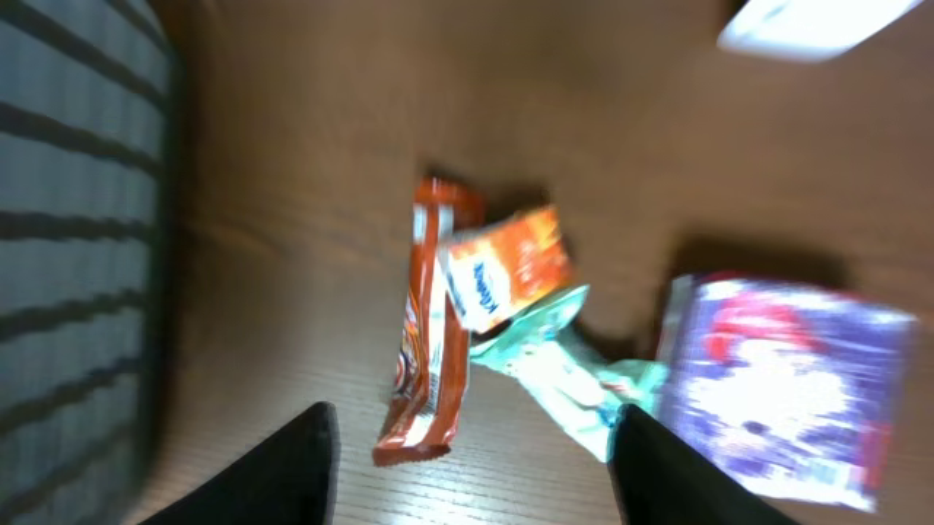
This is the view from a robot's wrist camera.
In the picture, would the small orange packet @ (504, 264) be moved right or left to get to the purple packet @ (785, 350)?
Right

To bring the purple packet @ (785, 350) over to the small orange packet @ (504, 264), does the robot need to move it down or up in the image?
Up

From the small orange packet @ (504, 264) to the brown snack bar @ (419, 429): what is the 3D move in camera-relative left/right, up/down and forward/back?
Left by 1.9 inches, then down by 3.8 inches, then forward by 0.6 inches

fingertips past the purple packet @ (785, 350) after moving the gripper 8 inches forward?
Yes

